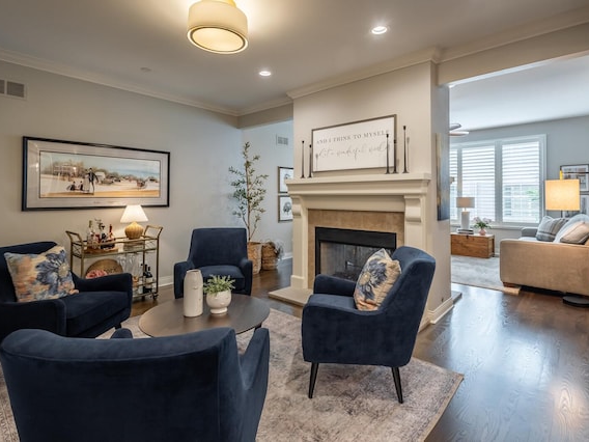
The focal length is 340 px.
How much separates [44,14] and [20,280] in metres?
2.07

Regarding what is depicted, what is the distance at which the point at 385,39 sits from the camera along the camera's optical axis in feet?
10.1

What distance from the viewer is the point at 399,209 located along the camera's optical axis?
3.59 metres

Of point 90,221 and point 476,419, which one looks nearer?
point 476,419

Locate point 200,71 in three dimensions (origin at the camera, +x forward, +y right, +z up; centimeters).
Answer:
(389, -106, 170)

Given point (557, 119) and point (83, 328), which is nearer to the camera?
point (83, 328)

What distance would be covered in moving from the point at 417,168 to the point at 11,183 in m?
4.17

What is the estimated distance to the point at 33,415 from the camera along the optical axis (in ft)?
3.21

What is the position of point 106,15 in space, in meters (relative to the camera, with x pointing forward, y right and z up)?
(2.74, -1.49, 1.63)

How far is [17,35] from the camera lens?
10.2 ft

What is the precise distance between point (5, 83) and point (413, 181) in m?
4.19

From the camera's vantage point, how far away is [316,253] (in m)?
4.48

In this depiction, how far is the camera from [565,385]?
226cm

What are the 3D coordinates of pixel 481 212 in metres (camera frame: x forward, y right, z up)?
(7.48, 4.17, 0.20)

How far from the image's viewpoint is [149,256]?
472cm

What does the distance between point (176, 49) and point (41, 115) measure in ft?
5.59

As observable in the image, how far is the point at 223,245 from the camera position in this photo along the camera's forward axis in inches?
165

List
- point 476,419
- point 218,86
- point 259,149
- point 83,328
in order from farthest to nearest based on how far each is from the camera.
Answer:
point 259,149
point 218,86
point 83,328
point 476,419

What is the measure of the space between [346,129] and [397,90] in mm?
698

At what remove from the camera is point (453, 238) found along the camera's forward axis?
717 cm

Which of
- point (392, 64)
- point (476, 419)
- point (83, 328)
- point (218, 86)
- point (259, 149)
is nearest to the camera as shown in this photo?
point (476, 419)

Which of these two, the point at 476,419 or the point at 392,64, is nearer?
the point at 476,419

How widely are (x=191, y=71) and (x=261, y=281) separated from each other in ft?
9.78
